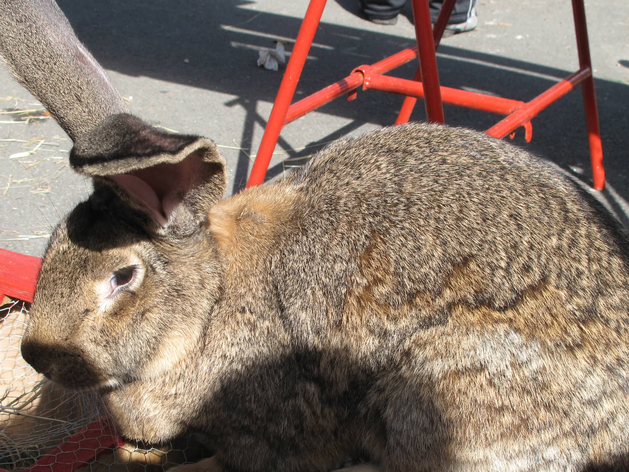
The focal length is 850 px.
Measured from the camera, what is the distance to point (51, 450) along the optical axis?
2.19m

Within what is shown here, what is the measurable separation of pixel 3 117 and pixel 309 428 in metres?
3.69

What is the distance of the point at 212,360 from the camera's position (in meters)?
2.05

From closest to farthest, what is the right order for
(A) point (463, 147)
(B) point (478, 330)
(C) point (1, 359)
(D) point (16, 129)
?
(B) point (478, 330)
(A) point (463, 147)
(C) point (1, 359)
(D) point (16, 129)

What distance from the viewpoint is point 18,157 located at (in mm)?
4519

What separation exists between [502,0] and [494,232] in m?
6.42

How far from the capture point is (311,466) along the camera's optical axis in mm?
2070

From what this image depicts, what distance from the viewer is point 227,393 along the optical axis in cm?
204

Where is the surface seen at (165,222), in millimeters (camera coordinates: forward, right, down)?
(1925, -336, -29)

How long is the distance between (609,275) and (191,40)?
195 inches

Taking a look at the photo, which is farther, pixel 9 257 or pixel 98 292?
pixel 9 257

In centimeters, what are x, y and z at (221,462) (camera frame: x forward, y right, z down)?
(208, -23, 56)

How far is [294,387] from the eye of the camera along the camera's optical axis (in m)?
2.01

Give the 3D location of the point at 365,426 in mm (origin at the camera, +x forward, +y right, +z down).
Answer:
(1973, 118, 446)

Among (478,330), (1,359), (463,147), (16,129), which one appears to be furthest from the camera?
(16,129)

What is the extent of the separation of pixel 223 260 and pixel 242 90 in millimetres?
3581

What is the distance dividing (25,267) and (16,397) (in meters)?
0.41

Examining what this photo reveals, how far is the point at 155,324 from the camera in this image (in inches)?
78.9

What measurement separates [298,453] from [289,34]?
497 cm

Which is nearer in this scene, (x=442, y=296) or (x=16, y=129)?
(x=442, y=296)

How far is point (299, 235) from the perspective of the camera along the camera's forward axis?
2062mm

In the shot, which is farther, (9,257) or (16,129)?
(16,129)

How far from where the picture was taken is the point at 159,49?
20.1ft
